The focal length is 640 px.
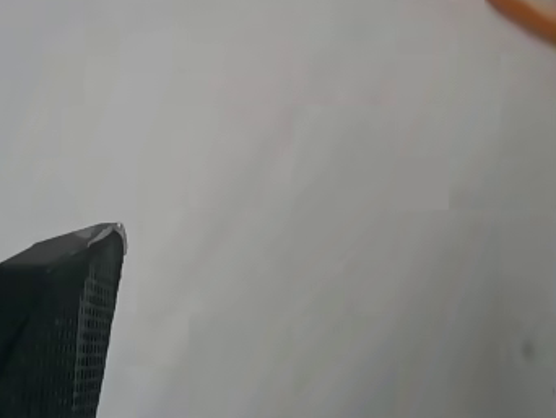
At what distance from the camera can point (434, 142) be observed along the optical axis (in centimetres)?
19.7

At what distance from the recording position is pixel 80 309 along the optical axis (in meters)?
0.09

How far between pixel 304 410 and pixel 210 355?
32 mm

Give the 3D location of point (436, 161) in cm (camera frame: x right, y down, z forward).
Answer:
(4.8, -1.4, 19.4)

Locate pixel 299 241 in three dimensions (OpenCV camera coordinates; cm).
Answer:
(0.7, 1.0, 19.6)

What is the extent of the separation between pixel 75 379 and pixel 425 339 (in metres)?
0.11

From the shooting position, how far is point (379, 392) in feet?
0.57

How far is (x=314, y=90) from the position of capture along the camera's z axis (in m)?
0.22

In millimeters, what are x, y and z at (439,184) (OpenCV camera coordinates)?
(48, -7, 191)

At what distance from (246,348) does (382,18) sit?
0.12m

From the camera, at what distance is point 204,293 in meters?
0.20

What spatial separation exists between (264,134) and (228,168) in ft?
0.05

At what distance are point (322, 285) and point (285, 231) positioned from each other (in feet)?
0.07

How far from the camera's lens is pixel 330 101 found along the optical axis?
0.21 metres

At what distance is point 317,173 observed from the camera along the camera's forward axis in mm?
204

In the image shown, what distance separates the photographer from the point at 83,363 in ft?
0.28

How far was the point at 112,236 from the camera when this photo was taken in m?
0.10

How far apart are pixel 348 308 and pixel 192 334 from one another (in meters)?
0.05
